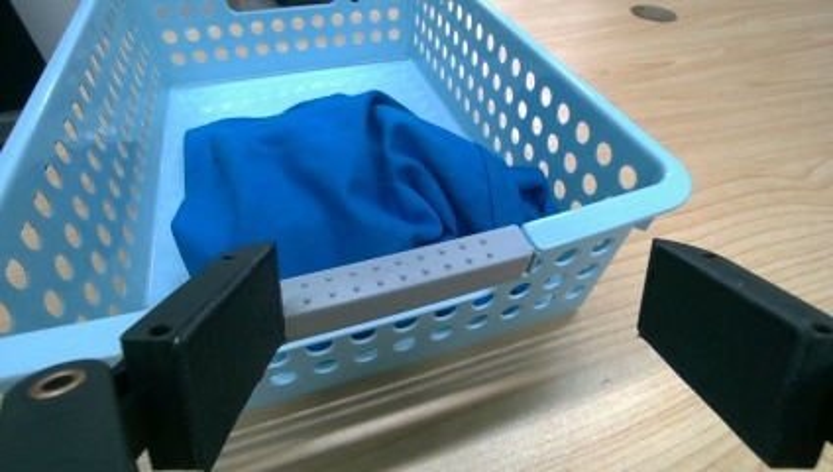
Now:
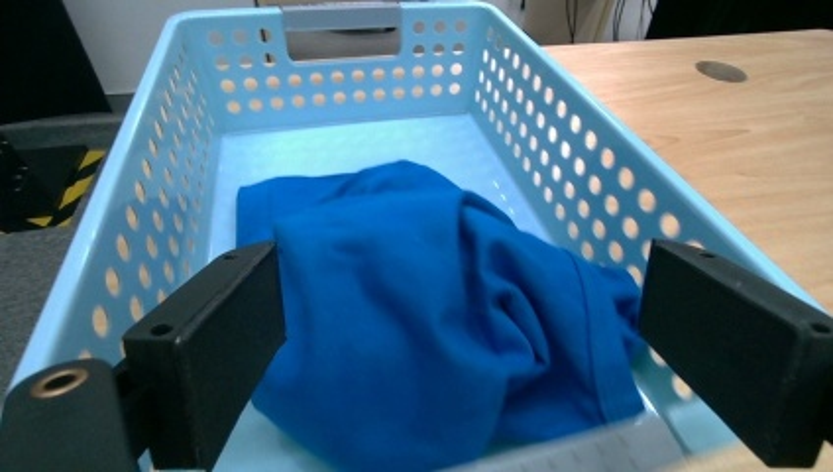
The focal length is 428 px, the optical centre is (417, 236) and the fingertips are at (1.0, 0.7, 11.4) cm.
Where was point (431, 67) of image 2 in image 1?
[368, 13]
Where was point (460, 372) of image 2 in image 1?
[370, 232]
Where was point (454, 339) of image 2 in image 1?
[365, 207]
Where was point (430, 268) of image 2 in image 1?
[343, 151]
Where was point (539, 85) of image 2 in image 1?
[470, 22]
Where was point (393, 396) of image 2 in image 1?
[315, 260]
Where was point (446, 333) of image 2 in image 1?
[358, 203]
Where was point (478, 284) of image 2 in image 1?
[385, 161]
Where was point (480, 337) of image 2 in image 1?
[392, 209]
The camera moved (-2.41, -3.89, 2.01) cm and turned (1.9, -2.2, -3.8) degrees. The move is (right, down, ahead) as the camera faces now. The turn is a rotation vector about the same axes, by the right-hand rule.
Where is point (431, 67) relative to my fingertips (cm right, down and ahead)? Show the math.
In image 1: (368, 13)
Lens distortion: small
Corrected for the turn = (368, 13) rotated by (-1.9, 2.2, 3.8) degrees = (399, 29)
Parallax in y = 29 - 67 = -38 px
Pixels from centre = 29 - 236 = -207 px
Depth = (focal length * move down - pixels from centre * move ahead) / parallax = (428 * (-3.89) - (-207) * 2.01) / (-38) = (-1664.92 - (-416.07)) / (-38) = -1248.85 / (-38) = 32.9 cm
Right of the camera = (x - centre x) * depth / focal length = (431 - 417) * 32.9 / 428 = 1.1 cm
Down from the camera = (y - centre y) * depth / focal length = (67 - 236) * 32.9 / 428 = -13.0 cm
Offset = (right, down, depth) - fingertips = (1.1, -13.0, 32.9) - (1.0, 0.7, 11.4) = (0.1, -13.7, 21.5) cm
Is that point where the fingertips would close? no
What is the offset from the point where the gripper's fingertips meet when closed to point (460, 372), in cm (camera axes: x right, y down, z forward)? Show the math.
In image 1: (370, 232)
Lens distortion: small
Corrected for the turn = (370, 232) rotated by (-1.9, 2.2, 3.8) degrees = (386, 244)
Parallax in y = 244 - 372 = -128 px
Pixels from centre = 244 - 236 = 8 px
Depth = (focal length * move down - pixels from centre * move ahead) / parallax = (428 * (-3.89) - 8 * 2.01) / (-128) = (-1664.92 - 16.08) / (-128) = -1681 / (-128) = 13.1 cm
Right of the camera = (x - centre x) * depth / focal length = (460 - 417) * 13.1 / 428 = 1.3 cm
Down from the camera = (y - centre y) * depth / focal length = (372 - 236) * 13.1 / 428 = 4.2 cm
Offset = (right, down, depth) - fingertips = (1.3, 4.2, 13.1) - (1.0, 0.7, 11.4) = (0.3, 3.5, 1.7) cm
Is that point where the fingertips would close? no
